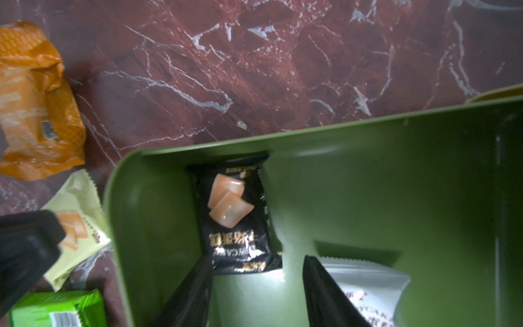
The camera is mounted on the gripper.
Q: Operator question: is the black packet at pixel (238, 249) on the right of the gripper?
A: No
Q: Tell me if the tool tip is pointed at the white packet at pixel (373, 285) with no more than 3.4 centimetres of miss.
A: No
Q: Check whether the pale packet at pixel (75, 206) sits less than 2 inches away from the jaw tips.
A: No
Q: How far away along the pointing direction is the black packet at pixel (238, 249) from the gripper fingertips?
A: Estimated 17 millimetres.
